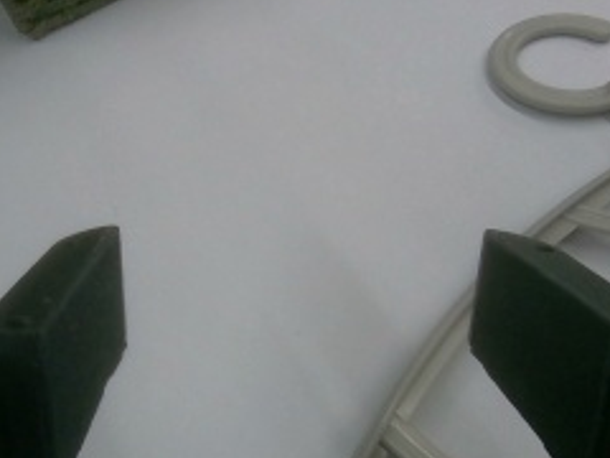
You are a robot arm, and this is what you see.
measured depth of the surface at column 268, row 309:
0.20 metres
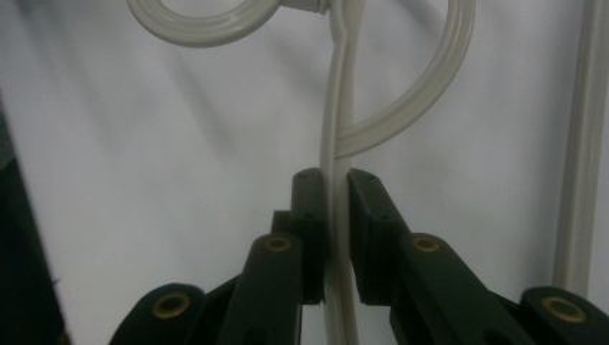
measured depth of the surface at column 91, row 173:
0.19 metres
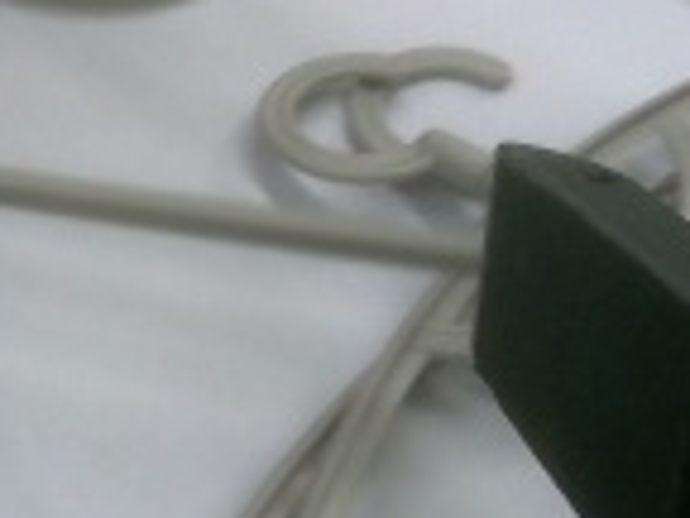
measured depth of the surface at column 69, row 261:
0.31 metres
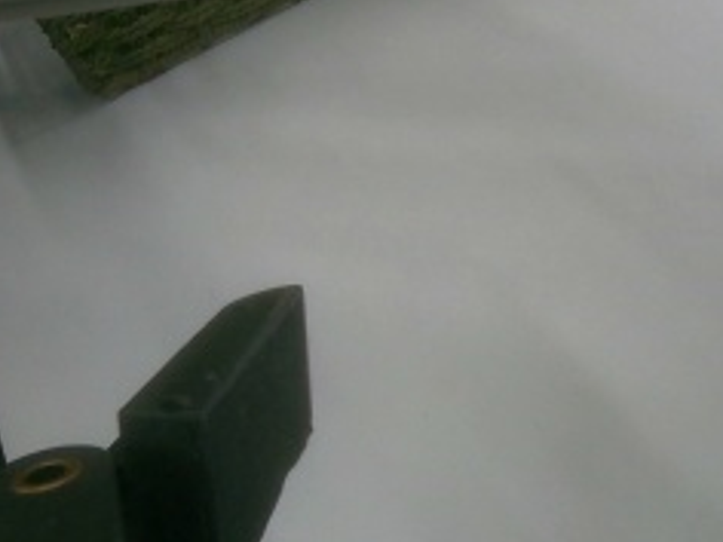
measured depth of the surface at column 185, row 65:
0.35 metres
